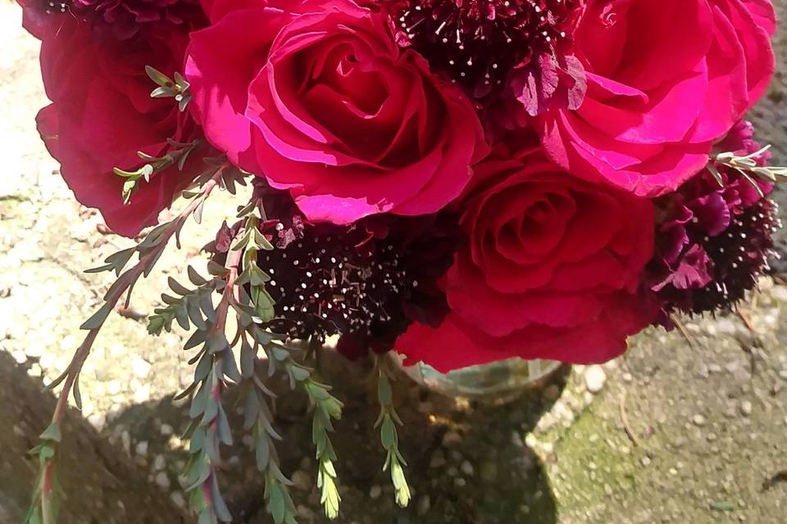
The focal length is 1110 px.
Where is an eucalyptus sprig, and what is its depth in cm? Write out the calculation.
Pixel: (391, 438)
Opposite edges: (379, 364), (402, 507)
Span in the image = √((402 − 379)² + (507 − 364)²) = 145 px
True span ≈ 4.9 cm
Distance = focal length × true span ÷ span in the image = 1110 × 4.9 ÷ 145 = 37.5 cm
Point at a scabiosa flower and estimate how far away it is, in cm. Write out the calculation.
Pixel: (353, 276)
Opposite edges: (206, 249), (439, 276)
Span in the image = √((439 − 206)² + (276 − 249)²) = 235 px
True span ≈ 7.2 cm
Distance = focal length × true span ÷ span in the image = 1110 × 7.2 ÷ 235 = 34.0 cm
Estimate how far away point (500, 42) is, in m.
0.299
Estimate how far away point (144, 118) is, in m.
0.357
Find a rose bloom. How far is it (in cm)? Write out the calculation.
Pixel: (542, 272)
Opposite edges: (409, 360), (648, 201)
Span in the image = √((648 − 409)² + (360 − 201)²) = 287 px
True span ≈ 9.2 cm
Distance = focal length × true span ÷ span in the image = 1110 × 9.2 ÷ 287 = 35.6 cm
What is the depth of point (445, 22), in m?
0.294
